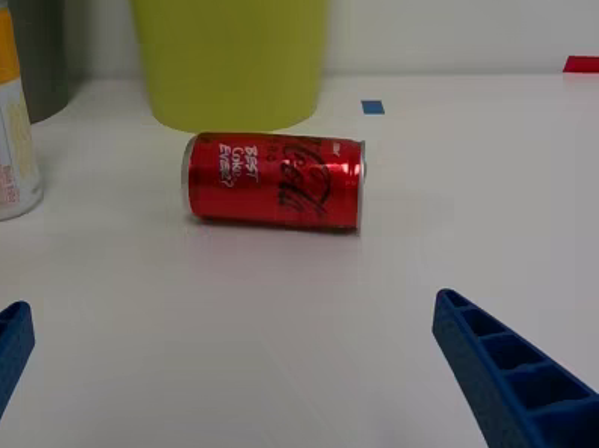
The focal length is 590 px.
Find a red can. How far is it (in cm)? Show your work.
Pixel: (273, 181)
Edge pixels: (188, 175), (361, 187)
Span in pixels = √((361 - 188)² + (187 - 175)²) = 173 px
Actual span ≈ 10.0 cm
Distance from the camera = focal length · actual span / span in pixels = 590 · 10.0 / 173 = 34.1 cm
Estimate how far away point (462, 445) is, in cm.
21.5
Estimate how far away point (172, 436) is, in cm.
22.3
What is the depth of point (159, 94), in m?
0.53
